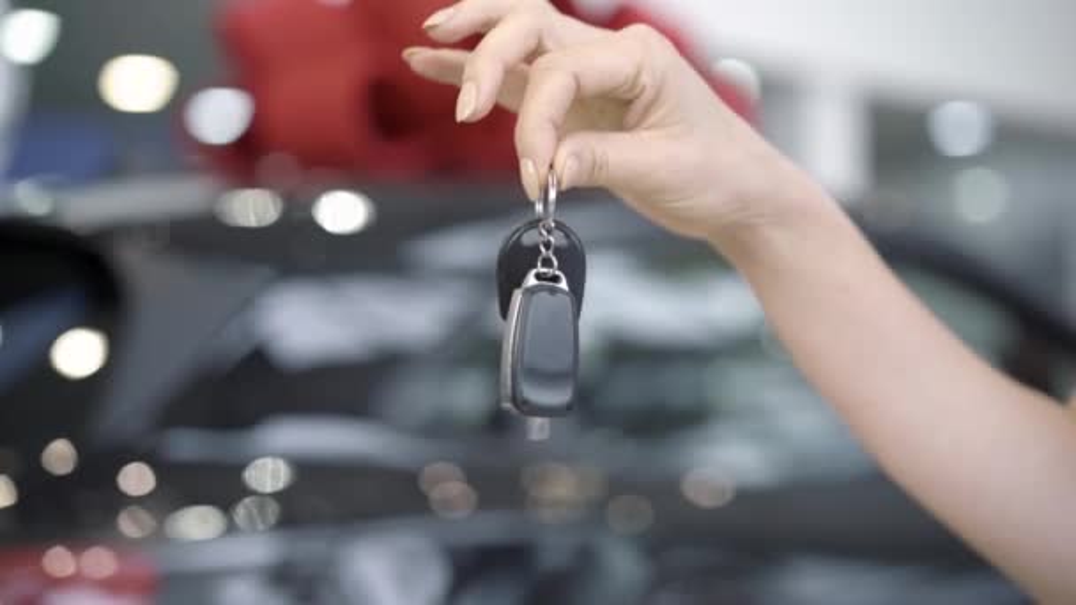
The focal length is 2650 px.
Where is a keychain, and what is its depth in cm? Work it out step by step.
Location: (540, 317)
Edges: (537, 437), (551, 172)
Size in pixels = sqrt((551 - 537)^2 + (437 - 172)^2) = 265 px
Physical size ≈ 12.0 cm
Distance from the camera = focal length * physical size / size in pixels = 2650 * 12.0 / 265 = 120.0 cm
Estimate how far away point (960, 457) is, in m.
1.430
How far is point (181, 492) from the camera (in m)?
1.695
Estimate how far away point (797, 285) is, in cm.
140.3
